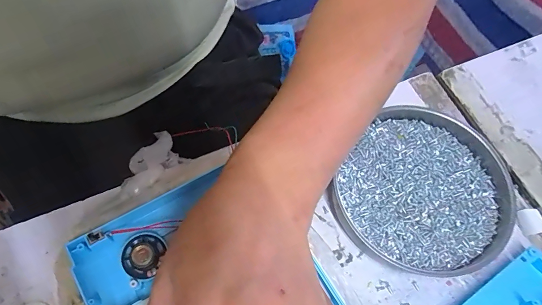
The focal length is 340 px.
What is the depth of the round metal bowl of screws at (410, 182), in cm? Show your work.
Edges: (353, 147), (504, 248)
Actual size ≈ 14.5 cm
Size in pixels = sqrt((504 - 353)^2 + (248 - 147)^2) = 182 px
Depth = focal length * actual size / size in pixels = 340 * 14.5 / 182 = 27.1 cm
